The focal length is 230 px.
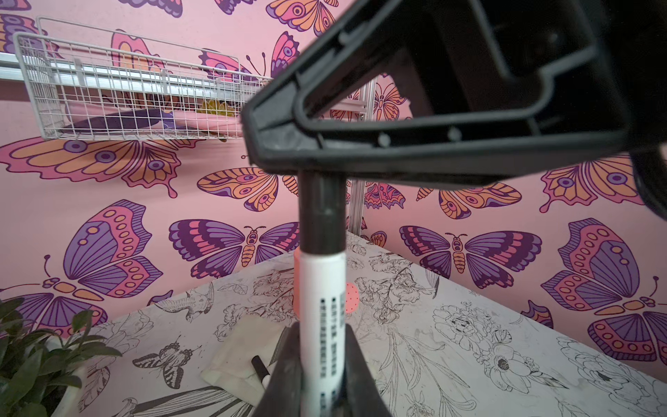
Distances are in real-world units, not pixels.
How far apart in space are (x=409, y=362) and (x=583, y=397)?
247 mm

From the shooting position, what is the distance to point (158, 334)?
1.347ft

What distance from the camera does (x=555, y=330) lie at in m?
0.458

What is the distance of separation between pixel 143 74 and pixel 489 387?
0.701m

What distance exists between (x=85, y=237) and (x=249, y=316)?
30.6 cm

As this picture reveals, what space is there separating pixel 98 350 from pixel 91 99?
351 millimetres

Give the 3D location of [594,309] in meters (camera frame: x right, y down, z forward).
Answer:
(0.524, 0.188, 0.447)

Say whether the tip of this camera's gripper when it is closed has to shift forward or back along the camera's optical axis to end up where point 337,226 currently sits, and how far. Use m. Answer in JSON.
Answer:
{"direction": "back", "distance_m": 0.032}

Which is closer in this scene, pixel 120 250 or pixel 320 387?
pixel 320 387

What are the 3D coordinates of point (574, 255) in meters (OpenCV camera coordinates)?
(0.496, 0.095, 0.456)

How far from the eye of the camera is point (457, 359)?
393 mm

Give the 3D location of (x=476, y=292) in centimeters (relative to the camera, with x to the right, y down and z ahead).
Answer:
(40.1, 21.2, 60.1)

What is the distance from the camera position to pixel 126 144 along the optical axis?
1.339 ft

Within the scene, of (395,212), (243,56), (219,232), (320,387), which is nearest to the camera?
(320,387)

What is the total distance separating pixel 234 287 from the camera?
0.534 meters

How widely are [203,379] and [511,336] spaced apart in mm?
541

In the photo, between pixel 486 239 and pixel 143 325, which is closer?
pixel 143 325

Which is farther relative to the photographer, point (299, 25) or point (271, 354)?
point (299, 25)

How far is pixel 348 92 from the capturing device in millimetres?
80

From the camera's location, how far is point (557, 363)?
395 millimetres

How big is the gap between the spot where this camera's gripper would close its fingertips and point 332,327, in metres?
0.036

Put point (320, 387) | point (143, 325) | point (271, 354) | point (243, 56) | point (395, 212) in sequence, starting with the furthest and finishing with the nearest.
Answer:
point (395, 212), point (243, 56), point (143, 325), point (271, 354), point (320, 387)

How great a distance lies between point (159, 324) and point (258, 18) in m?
0.605

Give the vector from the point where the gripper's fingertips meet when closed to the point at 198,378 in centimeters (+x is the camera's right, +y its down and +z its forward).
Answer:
(-17.7, 19.0, 25.0)

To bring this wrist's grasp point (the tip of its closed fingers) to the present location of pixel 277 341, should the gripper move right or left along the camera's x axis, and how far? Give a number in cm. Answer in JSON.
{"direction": "left", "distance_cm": 7.2}

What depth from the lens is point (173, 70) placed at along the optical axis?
0.424 meters

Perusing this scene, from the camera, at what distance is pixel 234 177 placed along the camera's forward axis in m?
0.546
